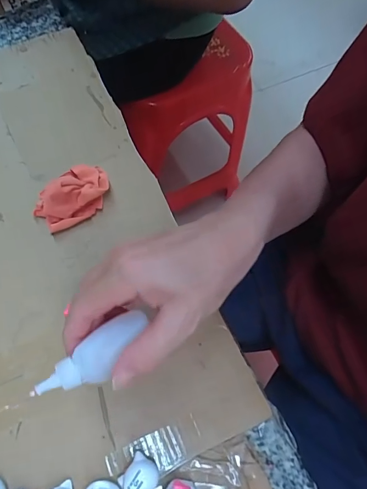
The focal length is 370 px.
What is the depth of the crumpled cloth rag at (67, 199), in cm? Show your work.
Endpoints: (35, 216), (104, 171)
Real size ≈ 7.5 cm
Apparent size = √((104 − 35)² + (216 − 171)²) = 82 px
Depth = focal length × real size ÷ apparent size = 370 × 7.5 ÷ 82 = 33.8 cm
